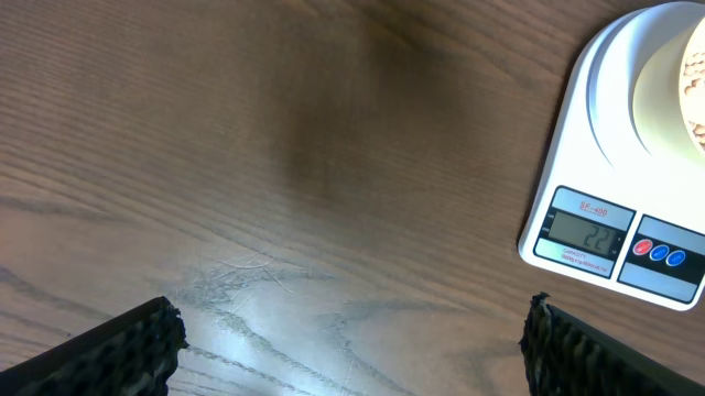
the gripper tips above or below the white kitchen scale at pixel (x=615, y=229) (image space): below
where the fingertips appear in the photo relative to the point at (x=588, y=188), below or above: below
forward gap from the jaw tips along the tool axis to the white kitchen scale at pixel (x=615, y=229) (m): 0.158
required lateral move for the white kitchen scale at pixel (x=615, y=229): right
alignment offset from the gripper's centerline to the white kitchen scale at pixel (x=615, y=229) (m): right: 0.195, down: 0.066
